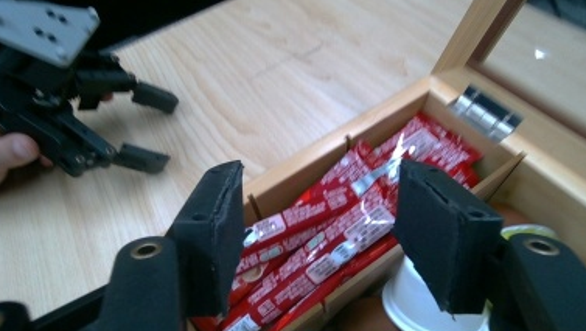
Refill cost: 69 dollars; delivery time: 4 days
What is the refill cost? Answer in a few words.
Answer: 69 dollars
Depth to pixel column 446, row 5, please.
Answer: Roughly 0.392 meters.
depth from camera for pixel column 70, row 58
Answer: Roughly 0.222 meters.
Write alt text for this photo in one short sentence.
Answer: A black gripper hovers over a wooden box of red stick packets on a light wood table.
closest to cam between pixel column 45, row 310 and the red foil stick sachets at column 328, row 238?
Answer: The red foil stick sachets at column 328, row 238.
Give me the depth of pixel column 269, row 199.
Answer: Roughly 0.202 meters.
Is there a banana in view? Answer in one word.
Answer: No
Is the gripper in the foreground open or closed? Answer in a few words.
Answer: It is open.
